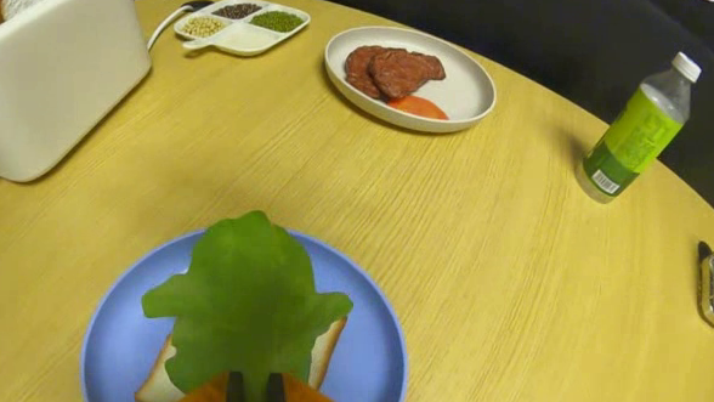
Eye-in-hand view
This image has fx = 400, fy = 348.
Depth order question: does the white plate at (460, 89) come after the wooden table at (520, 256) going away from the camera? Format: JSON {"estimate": true}
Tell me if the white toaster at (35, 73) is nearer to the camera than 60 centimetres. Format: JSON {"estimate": true}
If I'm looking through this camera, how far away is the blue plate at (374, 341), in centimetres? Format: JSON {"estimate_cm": 24.3}
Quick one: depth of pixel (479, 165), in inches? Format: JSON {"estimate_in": 15.3}
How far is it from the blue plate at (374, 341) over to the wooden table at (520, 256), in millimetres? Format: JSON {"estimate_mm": 163}
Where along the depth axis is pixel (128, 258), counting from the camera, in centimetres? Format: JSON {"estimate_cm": 25.9}
